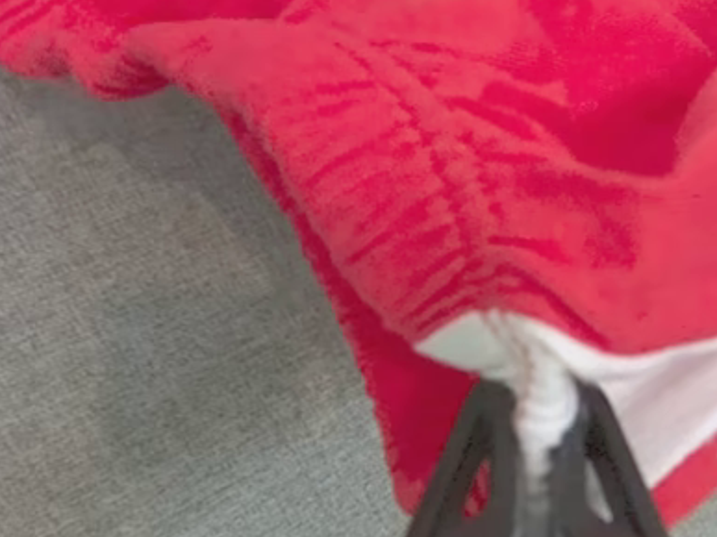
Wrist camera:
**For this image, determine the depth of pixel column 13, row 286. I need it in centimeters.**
roughly 19.1 cm

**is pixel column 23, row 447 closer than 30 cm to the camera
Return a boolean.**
true

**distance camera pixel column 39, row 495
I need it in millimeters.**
roughly 190 mm

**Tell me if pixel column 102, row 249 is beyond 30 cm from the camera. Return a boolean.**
false

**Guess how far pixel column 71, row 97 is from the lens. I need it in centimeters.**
roughly 19.7 cm

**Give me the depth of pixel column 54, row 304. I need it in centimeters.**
roughly 19.3 cm

